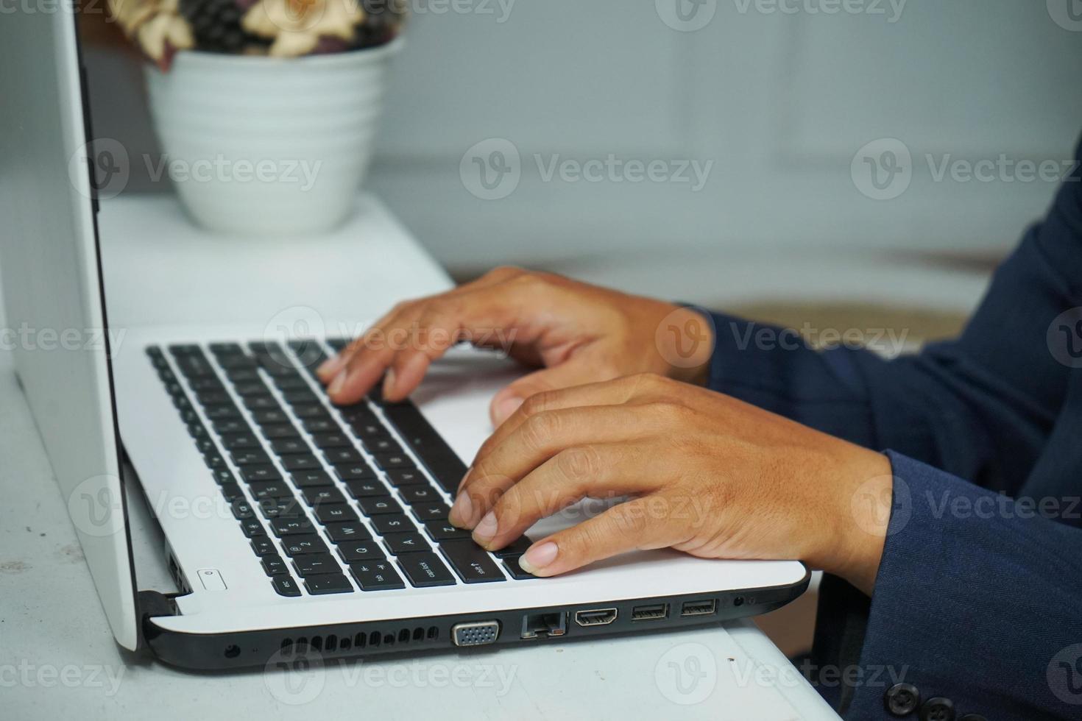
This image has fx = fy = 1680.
the laptop keyboard seen at (326, 474)/the laptop vent grille seen at (359, 640) farther from lens: laptop keyboard
the white ceramic pot seen at (269, 135) width across (cm): 13
the laptop vent grille seen at (359, 640) max extent (cm): 6
the laptop keyboard seen at (326, 474) → the spacebar key seen at (426, 444) length (cm): 6
depth reading for the spacebar key seen at (426, 444) (cm): 76
